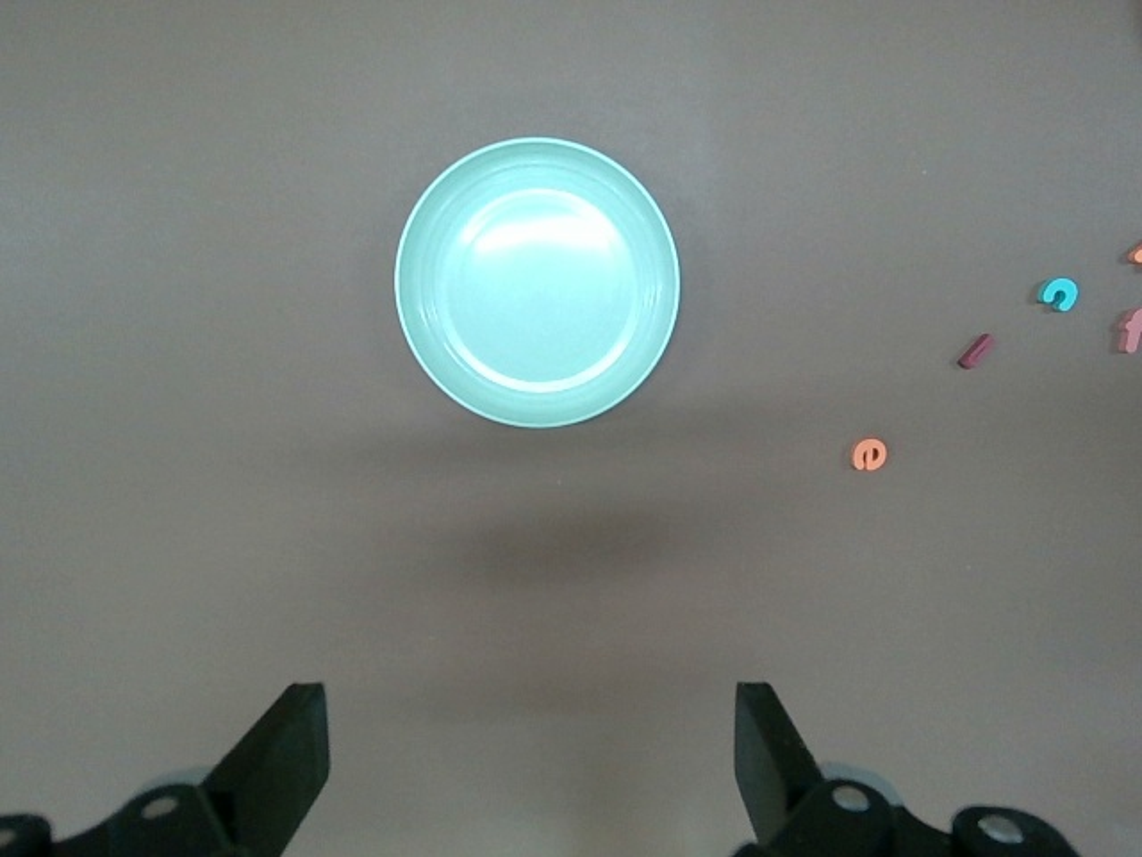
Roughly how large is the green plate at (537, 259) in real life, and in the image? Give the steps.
Physical span ≈ 19.6 cm
Edge pixels: (537, 138), (537, 425)
Span in the image = 425 - 138 = 287 px
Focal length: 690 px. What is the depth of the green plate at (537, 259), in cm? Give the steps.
Depth = focal length · physical span / span in the image = 690 · 19.6 / 287 = 47.1 cm
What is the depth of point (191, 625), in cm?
55.3
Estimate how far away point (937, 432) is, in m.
0.53
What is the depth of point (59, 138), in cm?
47.6
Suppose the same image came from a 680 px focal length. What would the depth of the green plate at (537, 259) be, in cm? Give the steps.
Depth = focal length · physical span / span in the image = 680 · 19.6 / 287 = 46.4 cm
